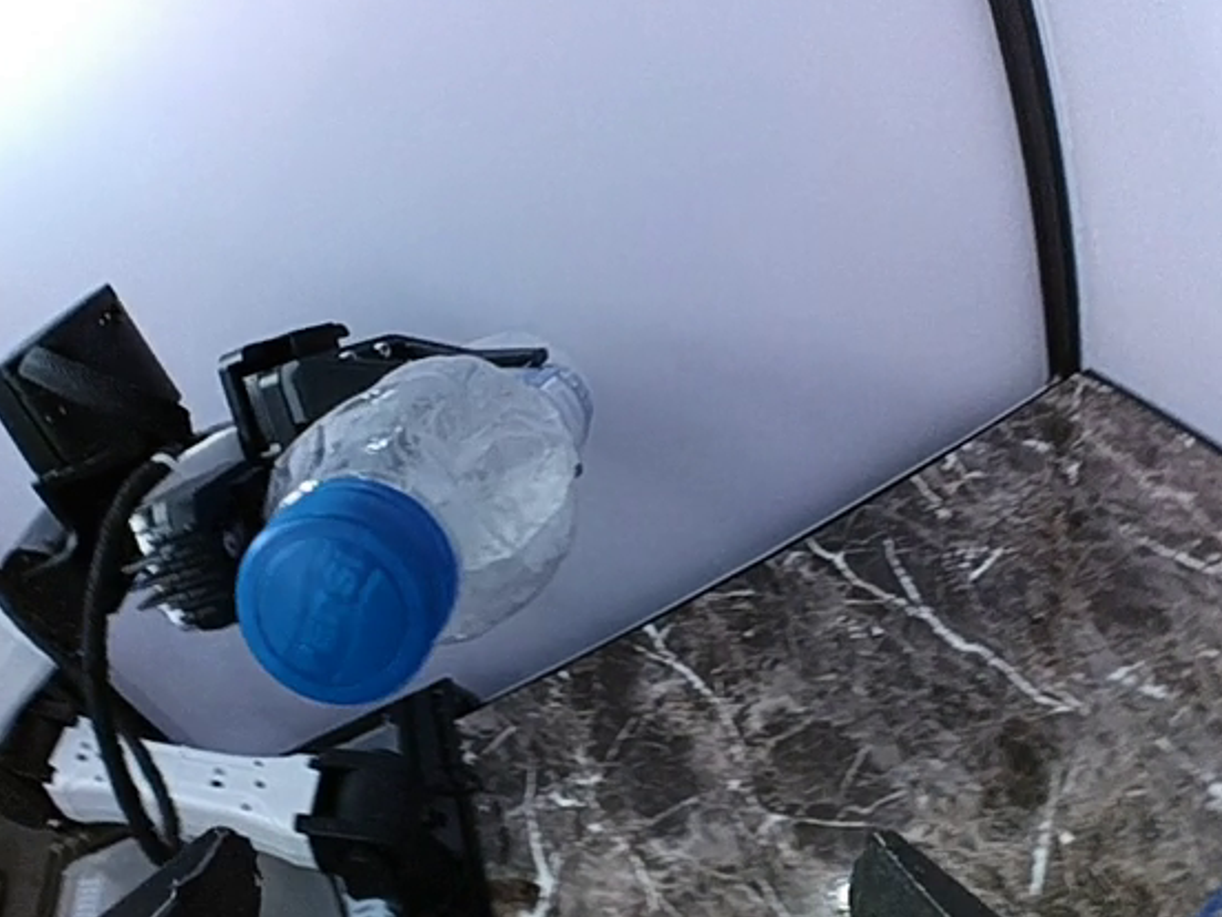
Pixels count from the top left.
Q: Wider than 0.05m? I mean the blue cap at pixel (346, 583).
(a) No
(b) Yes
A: (a)
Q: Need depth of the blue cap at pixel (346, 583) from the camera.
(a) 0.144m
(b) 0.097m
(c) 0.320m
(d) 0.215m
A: (b)
